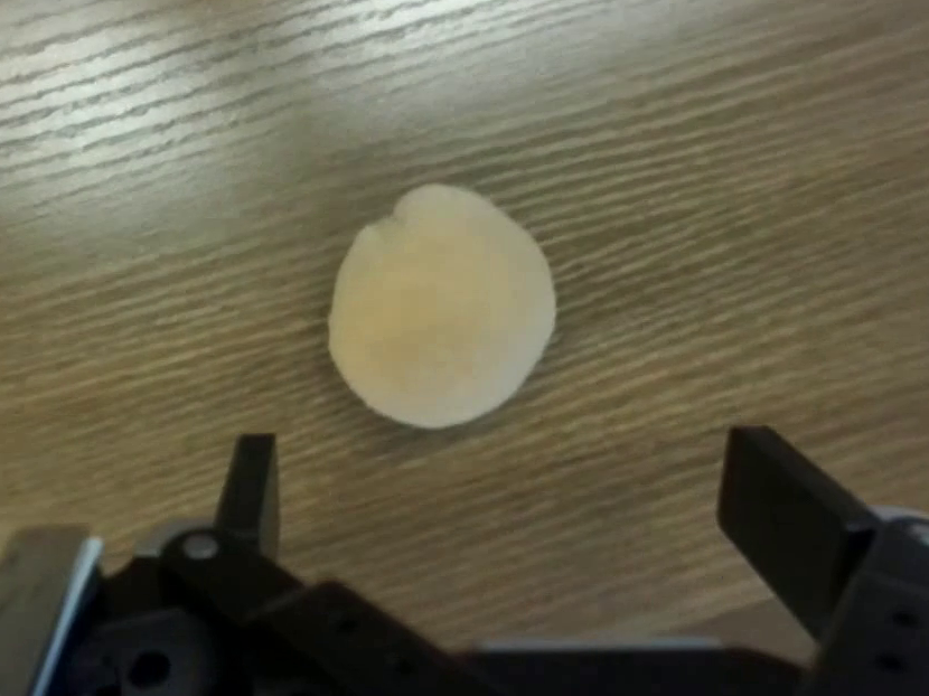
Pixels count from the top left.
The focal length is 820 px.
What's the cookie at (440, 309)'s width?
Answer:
Best guess: 5.5 centimeters.
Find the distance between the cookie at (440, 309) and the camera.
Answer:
20.4 centimeters or so.
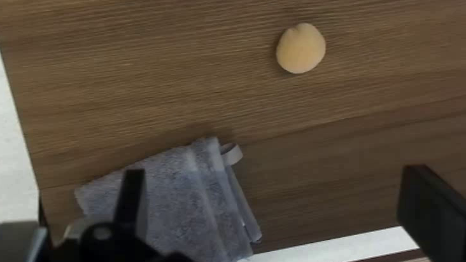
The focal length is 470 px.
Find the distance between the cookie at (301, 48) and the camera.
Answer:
51.9 centimeters or so.
